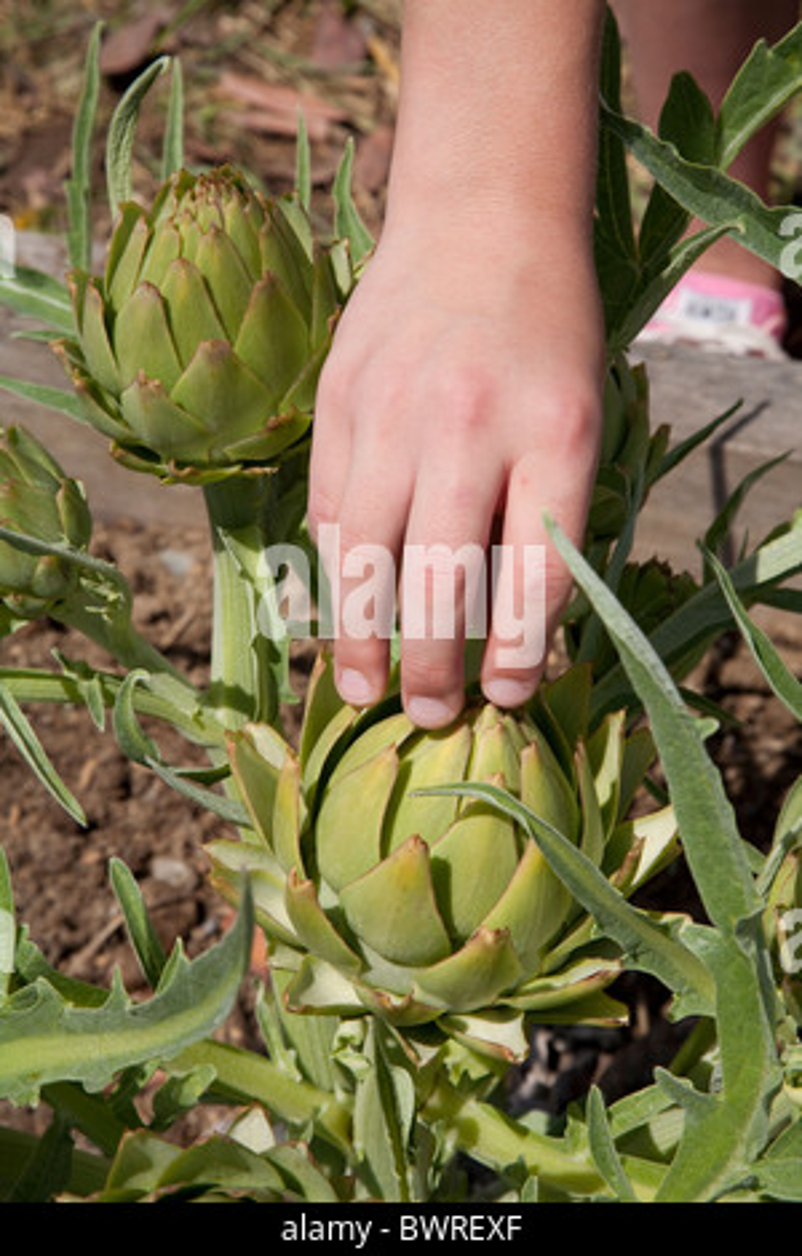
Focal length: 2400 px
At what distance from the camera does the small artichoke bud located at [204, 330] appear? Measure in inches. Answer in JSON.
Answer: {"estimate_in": 28}
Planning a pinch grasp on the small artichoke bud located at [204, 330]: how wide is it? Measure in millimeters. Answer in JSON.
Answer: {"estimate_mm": 90}
